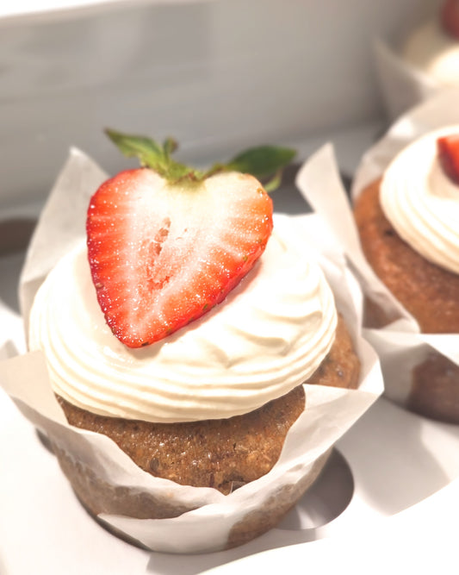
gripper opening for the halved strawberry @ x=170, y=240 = 35 millimeters.
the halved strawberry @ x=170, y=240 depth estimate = 241 millimeters.
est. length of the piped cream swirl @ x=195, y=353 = 63 millimeters.
